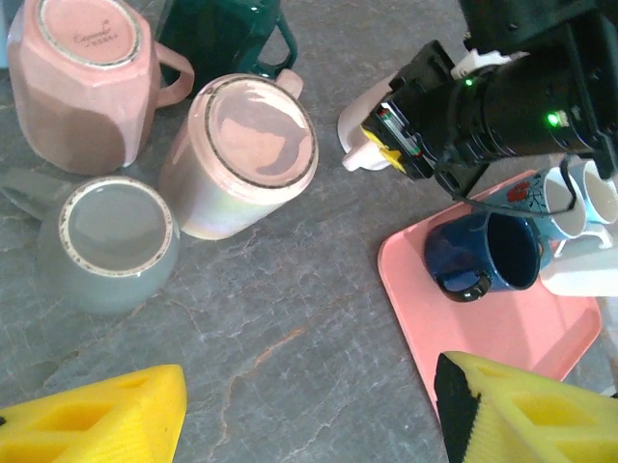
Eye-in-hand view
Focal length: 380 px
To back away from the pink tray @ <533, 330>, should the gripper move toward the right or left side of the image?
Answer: left
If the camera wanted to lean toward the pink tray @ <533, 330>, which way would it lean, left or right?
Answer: right
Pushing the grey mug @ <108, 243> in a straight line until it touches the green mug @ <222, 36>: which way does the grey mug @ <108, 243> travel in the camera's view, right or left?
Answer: right
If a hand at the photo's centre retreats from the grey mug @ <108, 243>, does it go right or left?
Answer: right
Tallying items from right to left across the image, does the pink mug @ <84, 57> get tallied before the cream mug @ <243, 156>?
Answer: no
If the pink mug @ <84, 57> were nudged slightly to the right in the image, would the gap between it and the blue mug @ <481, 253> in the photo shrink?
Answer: yes
